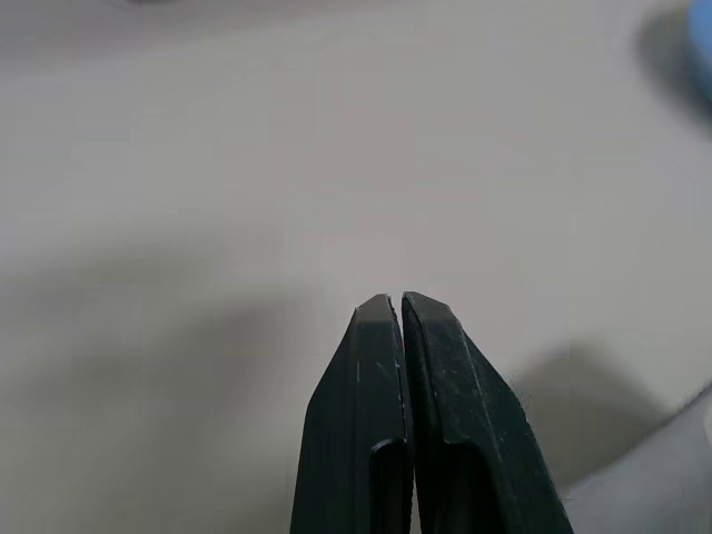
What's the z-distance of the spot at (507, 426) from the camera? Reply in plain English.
It's 6.1 cm away.
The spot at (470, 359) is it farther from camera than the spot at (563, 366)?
no
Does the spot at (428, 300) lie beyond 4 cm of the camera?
yes
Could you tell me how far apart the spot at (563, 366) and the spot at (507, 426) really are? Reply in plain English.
12.9 cm
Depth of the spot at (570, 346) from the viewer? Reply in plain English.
The camera is 17.9 cm from the spot at (570, 346).
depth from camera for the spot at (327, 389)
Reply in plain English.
Estimated at 6.8 cm.
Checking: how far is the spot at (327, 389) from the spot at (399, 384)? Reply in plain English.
They're about 1.1 cm apart.
